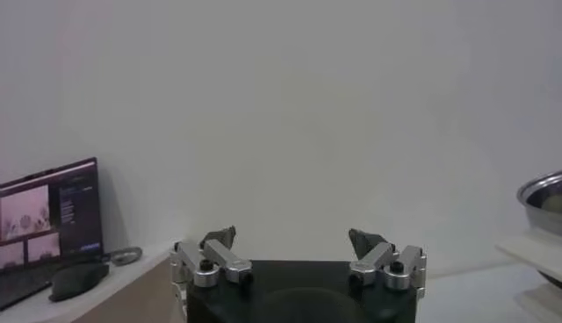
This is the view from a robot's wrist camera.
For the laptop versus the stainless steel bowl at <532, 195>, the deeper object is the laptop.
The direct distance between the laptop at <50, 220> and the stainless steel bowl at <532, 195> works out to 0.985 m.
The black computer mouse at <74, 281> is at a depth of 0.452 m.
